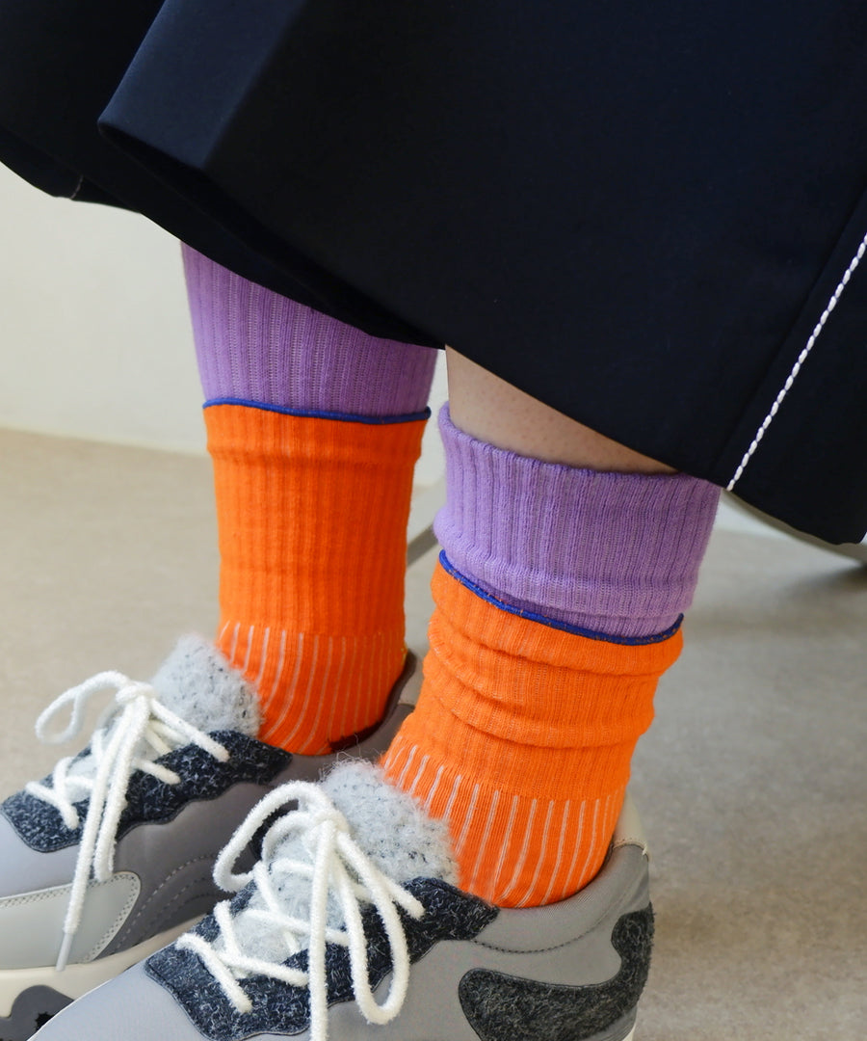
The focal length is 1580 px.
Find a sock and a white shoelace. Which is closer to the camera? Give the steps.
Sock: pixel (309, 501), depth ≈ 71.9 cm
White shoelace: pixel (108, 772), depth ≈ 64.3 cm
Compare the depths: 64.3 < 71.9
Closer to the camera: white shoelace
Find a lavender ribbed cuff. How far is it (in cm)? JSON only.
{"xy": [574, 537], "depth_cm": 55.6}
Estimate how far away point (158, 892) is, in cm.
64.9
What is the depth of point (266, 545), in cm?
72.5
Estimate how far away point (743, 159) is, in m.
0.477
